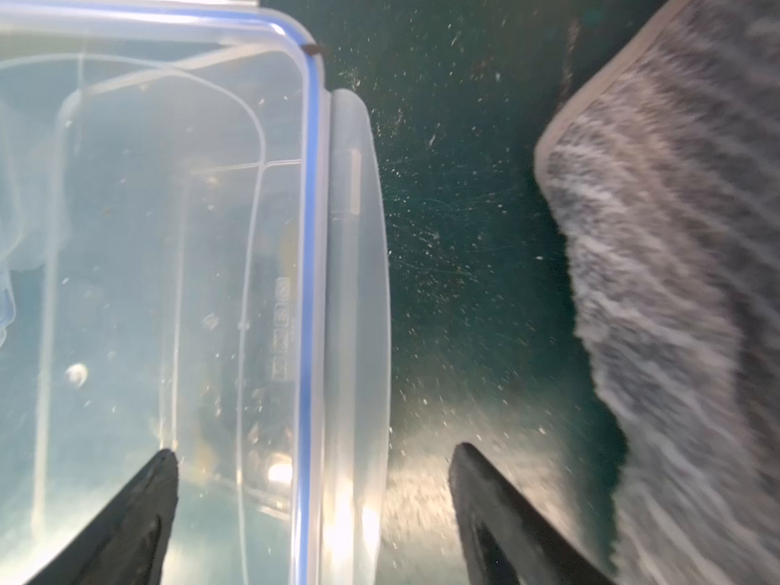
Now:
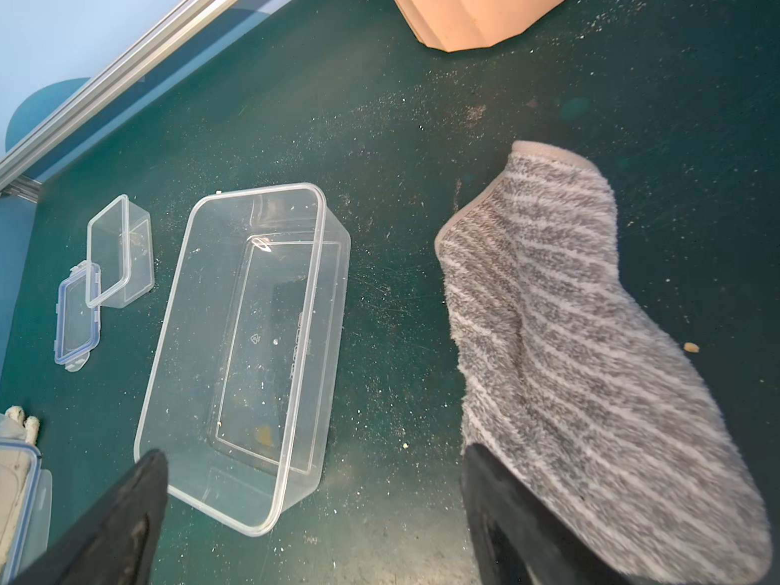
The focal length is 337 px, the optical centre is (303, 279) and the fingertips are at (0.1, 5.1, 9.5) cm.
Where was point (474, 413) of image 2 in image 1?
[671, 518]
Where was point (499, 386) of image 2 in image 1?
[732, 463]
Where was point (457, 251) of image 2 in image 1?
[599, 168]
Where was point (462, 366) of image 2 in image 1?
[616, 399]
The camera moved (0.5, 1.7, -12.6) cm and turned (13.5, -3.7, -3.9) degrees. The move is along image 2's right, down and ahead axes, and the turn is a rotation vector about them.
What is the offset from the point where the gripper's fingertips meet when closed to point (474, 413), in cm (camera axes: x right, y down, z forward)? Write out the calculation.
In image 1: (671, 518)
Lens distortion: small
With the camera's turn undone = (671, 518) rotated by (-13.5, 3.7, 3.9) degrees = (808, 737)
Disparity in x = 808 − 474 = 334 px
Pixels from centre = 808 − 303 = 505 px
Depth = (focal length × move right − pixels from centre × move ahead) ÷ disparity = (337 × 0.5 − 505 × (-12.6)) ÷ 334 = (168.5 − (-6363)) ÷ 334 = 6531.5 ÷ 334 = 19.6 cm
Right of the camera ≈ 9.9 cm
Down from the camera ≈ 7.3 cm
Offset = (right, down, depth) − fingertips = (9.9, 7.3, 19.6) − (0.1, 5.1, 9.5) = (9.8, 2.2, 10.1) cm
Between the fingers? no
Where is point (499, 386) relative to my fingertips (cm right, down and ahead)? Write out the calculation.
In image 1: (732, 463)
Lens distortion: small
With the camera's turn undone = (732, 463) rotated by (-13.5, 3.7, 3.9) degrees = (877, 656)
Disparity in x = 877 − 499 = 378 px
Pixels from centre = 877 − 303 = 574 px
Depth = (focal length × move right − pixels from centre × move ahead) ÷ disparity = (337 × 0.5 − 574 × (-12.6)) ÷ 378 = (168.5 − (-7232.4)) ÷ 378 = 7400.9 ÷ 378 = 19.6 cm
Right of the camera ≈ 11.4 cm
Down from the camera ≈ 5.8 cm
Offset = (right, down, depth) − fingertips = (11.4, 5.8, 19.6) − (0.1, 5.1, 9.5) = (11.3, 0.7, 10.1) cm
Between the fingers? no
